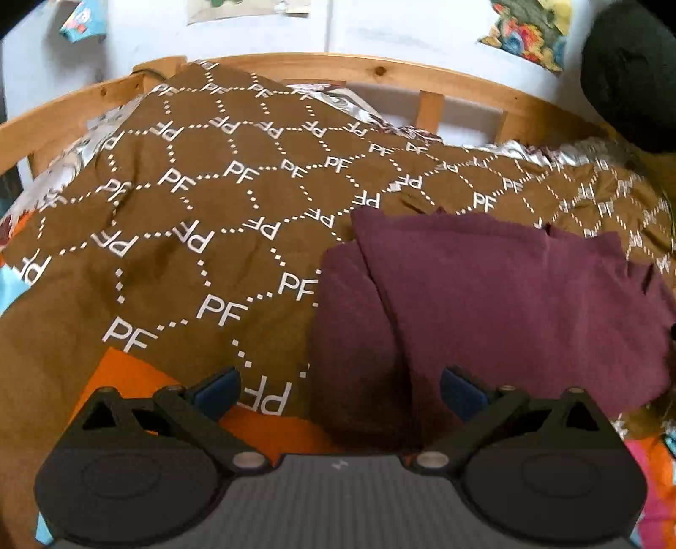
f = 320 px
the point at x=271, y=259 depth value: 28.0 cm
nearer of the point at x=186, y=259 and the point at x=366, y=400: the point at x=366, y=400
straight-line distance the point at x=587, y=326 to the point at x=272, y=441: 29.1 cm
